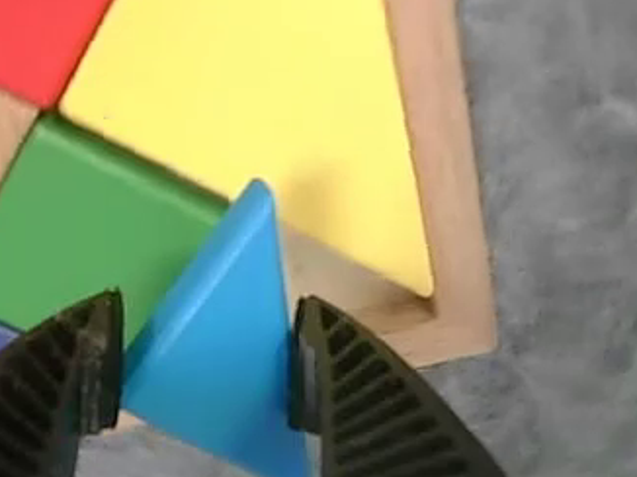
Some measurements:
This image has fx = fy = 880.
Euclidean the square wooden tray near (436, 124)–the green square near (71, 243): 0.06 meters
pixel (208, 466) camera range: 0.18 meters
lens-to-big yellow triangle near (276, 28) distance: 0.13 meters
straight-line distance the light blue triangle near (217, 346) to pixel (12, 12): 0.06 meters
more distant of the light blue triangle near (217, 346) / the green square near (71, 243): the green square
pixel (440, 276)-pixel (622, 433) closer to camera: pixel (440, 276)
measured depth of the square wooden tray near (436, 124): 0.15 meters
